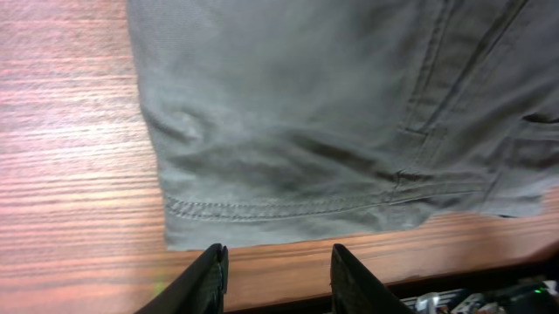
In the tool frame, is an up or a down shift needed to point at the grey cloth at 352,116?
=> Move the gripper up.
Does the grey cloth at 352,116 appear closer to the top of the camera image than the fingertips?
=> Yes.
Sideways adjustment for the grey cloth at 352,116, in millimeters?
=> Just about 43 millimeters right.
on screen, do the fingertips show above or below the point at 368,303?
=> In the photo, the fingertips are above the point at 368,303.
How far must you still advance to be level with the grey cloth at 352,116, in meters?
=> Around 0.090 meters forward.
